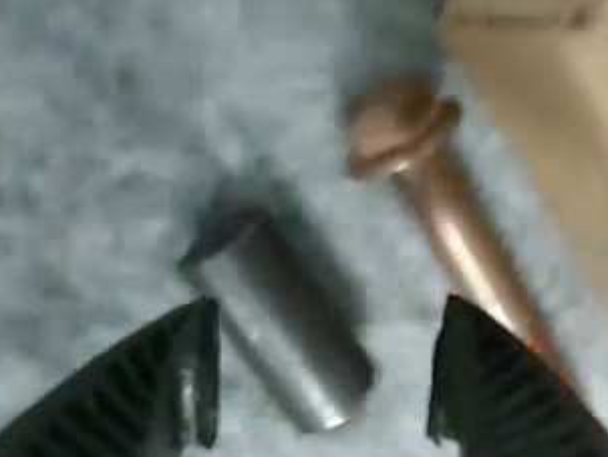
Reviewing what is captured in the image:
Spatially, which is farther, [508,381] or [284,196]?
[284,196]

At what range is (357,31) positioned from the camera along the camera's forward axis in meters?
0.144

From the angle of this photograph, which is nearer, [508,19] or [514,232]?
[508,19]

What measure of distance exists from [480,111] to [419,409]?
53mm

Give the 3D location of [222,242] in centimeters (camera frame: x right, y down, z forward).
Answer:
(-1.3, 0.2, 14.0)

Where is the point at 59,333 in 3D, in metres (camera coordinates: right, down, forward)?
(-0.040, 0.017, 0.151)

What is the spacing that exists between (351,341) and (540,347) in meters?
0.033

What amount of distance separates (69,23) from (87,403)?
6.5 cm

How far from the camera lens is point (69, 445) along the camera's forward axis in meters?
0.095

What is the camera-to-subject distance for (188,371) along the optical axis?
11.2 cm

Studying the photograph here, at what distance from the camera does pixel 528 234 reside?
6.13 inches

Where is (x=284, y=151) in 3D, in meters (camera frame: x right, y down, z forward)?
(-0.003, -0.013, 0.148)

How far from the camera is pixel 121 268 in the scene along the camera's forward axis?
14.9 cm

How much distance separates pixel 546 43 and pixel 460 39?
0.122 ft

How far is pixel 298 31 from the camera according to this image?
0.143m

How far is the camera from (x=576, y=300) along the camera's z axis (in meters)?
0.160

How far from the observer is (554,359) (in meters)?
0.158

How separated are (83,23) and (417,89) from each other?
0.053m

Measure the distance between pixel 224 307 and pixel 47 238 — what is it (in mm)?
31

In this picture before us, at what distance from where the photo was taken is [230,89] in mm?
144

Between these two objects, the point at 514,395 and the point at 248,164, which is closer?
the point at 514,395
